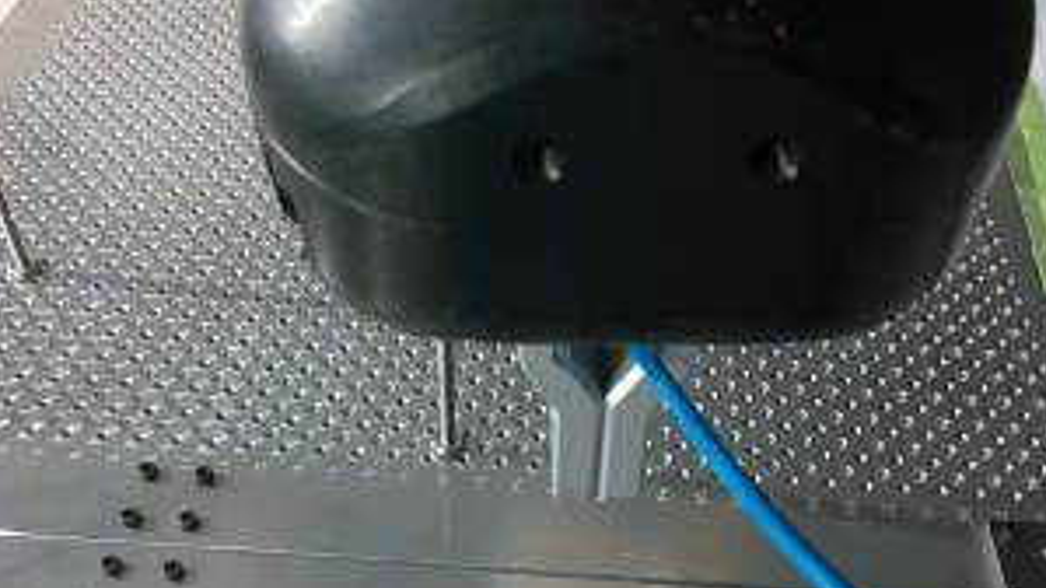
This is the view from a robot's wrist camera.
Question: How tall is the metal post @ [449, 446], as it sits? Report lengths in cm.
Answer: 5.3 cm

